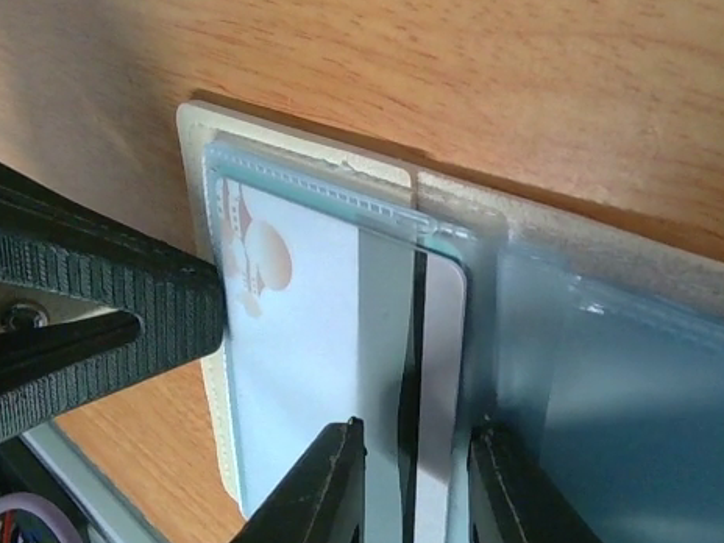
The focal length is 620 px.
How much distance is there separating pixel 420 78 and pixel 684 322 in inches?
1.77

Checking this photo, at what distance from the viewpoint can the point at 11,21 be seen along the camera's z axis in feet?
0.535

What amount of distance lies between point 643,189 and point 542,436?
1.45 inches

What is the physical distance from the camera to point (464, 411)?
0.089 m

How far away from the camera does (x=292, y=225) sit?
0.335 feet

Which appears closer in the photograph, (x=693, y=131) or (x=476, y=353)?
(x=693, y=131)

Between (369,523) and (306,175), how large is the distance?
65 millimetres

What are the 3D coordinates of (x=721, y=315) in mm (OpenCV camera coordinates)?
(38, 5, 62)

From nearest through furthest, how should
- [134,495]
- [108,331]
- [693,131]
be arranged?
[693,131]
[108,331]
[134,495]

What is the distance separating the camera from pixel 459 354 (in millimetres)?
85

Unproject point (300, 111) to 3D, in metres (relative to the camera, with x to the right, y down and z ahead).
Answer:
(-0.010, -0.026, 0.100)

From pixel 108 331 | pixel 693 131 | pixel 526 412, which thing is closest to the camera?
pixel 693 131

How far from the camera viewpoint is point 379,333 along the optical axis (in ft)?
0.312

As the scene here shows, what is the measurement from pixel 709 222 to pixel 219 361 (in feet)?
0.355

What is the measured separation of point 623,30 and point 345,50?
41mm

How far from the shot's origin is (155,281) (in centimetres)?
11.6

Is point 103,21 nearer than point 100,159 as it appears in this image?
Yes

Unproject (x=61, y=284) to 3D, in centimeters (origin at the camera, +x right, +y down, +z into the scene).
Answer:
(-5.2, 0.2, 11.1)

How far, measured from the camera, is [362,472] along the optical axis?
96 mm

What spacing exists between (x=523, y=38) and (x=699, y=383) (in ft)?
0.144

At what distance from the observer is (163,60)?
0.122 metres

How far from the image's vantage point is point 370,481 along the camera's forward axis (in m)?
0.110

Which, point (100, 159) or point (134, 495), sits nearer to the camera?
point (100, 159)
